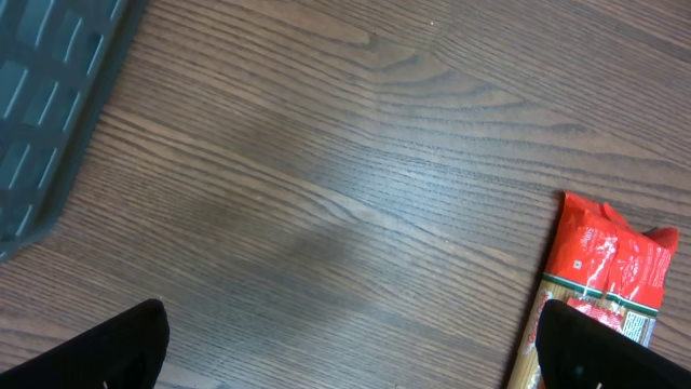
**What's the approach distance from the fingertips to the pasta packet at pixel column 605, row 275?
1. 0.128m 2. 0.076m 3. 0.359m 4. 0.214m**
1. 0.128m

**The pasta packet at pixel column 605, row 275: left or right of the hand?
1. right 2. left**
1. right

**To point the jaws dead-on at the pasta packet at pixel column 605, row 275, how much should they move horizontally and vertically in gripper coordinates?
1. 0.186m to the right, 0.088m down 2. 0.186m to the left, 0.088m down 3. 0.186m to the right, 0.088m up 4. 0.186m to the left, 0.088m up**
1. 0.186m to the right, 0.088m down

